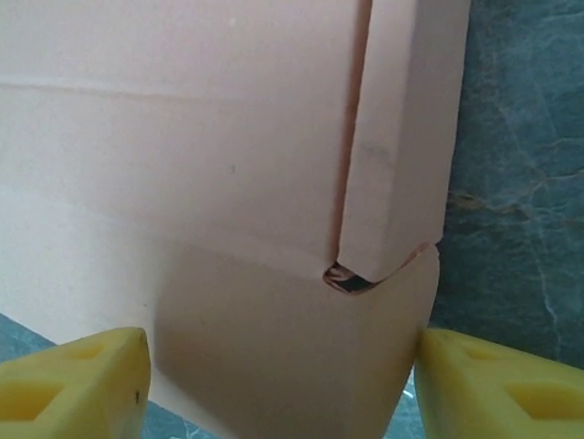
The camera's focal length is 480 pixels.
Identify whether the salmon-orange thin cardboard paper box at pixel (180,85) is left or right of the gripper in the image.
left
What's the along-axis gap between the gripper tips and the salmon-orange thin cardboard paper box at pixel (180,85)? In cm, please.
1.7 centimetres
